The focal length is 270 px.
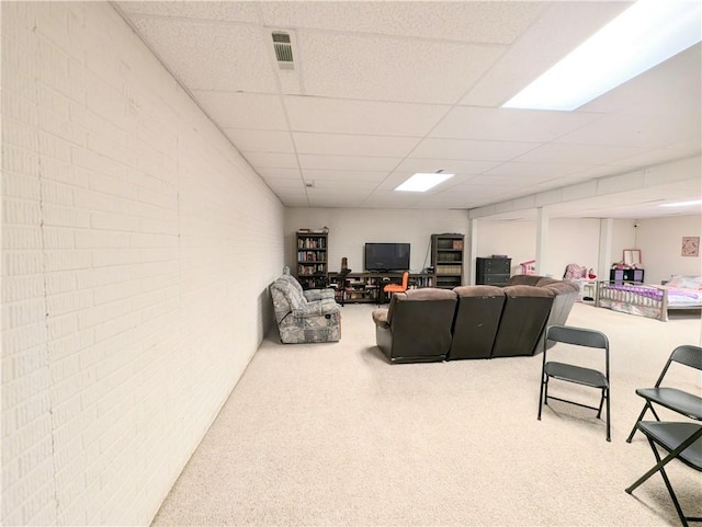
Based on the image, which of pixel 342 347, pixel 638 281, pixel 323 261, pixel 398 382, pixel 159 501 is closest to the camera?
pixel 159 501

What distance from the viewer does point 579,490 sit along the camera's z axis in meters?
1.59

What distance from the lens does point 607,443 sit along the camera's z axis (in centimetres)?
197

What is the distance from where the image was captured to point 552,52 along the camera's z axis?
4.35 feet

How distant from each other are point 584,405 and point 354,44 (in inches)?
120

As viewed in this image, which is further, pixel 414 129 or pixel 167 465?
pixel 414 129

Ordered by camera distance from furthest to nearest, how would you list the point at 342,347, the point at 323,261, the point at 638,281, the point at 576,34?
the point at 638,281 > the point at 323,261 > the point at 342,347 > the point at 576,34

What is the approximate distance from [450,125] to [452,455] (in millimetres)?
2418

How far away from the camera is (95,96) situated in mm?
1036

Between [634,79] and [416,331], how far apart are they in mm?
2544

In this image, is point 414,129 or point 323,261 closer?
point 414,129

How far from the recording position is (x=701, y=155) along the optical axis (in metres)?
2.78

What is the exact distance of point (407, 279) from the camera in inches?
238

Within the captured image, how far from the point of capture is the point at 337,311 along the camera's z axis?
12.7ft

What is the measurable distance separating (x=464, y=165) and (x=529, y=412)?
262cm

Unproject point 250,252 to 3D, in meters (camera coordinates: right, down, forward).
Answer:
(-1.23, -0.13, 3.32)

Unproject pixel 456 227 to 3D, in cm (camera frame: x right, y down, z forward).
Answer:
(279, -96, 716)

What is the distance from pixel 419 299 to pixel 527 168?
6.98ft

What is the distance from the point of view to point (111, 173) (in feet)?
3.67

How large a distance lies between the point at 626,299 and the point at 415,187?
5474 millimetres

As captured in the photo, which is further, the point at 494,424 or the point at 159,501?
the point at 494,424

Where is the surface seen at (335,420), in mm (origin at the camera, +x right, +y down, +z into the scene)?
(-128, 1264, 2186)

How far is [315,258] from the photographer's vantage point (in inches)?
256
